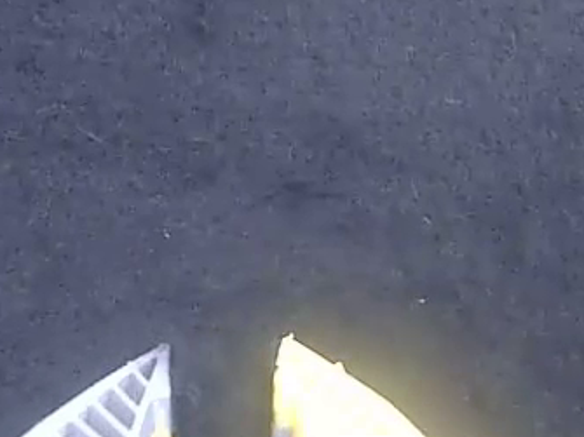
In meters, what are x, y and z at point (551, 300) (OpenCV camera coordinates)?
(0.062, 0.020, 0.191)

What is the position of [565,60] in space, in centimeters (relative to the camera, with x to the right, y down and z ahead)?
(6.9, -4.0, 20.5)

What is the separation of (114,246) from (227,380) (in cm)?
3.6

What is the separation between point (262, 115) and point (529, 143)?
0.07m

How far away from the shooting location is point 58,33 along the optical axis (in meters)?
0.16

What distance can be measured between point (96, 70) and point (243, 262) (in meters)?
0.05

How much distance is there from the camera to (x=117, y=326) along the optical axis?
0.15 metres

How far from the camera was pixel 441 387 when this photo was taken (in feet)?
0.58

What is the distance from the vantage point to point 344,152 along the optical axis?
178 mm

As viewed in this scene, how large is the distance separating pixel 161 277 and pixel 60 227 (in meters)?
0.02

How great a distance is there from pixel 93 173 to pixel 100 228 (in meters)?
0.01

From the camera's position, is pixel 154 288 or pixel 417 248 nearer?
pixel 154 288

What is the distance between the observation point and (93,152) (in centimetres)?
15.8

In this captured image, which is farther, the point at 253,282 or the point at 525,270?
the point at 525,270

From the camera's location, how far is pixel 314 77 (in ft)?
0.59

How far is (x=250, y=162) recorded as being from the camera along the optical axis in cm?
17.0

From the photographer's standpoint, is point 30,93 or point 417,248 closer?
point 30,93

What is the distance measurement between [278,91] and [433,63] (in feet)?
0.13

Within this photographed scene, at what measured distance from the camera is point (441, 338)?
0.18 metres

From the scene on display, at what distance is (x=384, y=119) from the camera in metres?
0.18

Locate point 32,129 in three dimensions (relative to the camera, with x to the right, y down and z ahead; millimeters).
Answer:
(-51, -17, 155)
